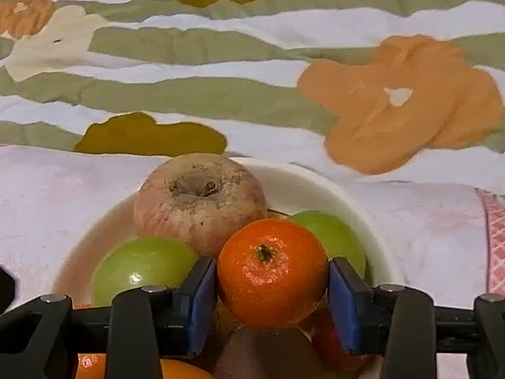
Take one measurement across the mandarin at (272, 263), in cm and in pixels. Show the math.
Real size ≈ 3.4 cm
Endpoints: (272, 219), (272, 329)
Size in the image = 329 - 219 = 110 px
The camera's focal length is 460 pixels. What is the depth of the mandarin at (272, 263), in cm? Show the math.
Depth = focal length × real size / size in the image = 460 × 3.4 / 110 = 14.2 cm
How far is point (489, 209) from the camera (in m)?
0.27
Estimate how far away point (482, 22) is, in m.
0.62
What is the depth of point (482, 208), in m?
0.27
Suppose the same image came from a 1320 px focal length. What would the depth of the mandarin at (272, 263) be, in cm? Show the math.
Depth = focal length × real size / size in the image = 1320 × 3.4 / 110 = 40.8 cm
